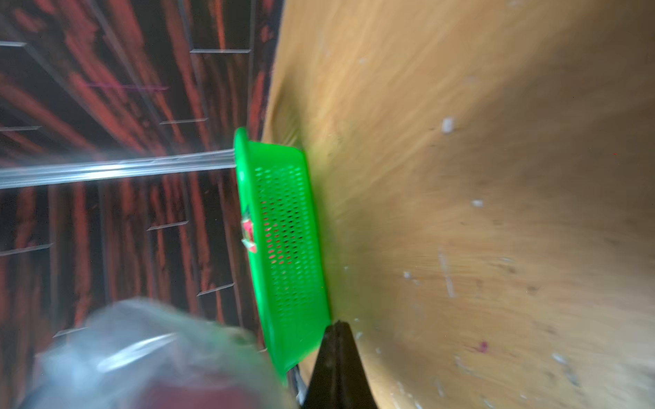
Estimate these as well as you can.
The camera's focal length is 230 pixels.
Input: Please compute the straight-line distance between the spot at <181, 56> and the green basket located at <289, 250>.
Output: 418 mm
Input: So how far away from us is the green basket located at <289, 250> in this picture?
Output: 342 mm
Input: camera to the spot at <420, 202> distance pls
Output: 162 mm
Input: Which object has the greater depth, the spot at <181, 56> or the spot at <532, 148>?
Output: The spot at <181, 56>
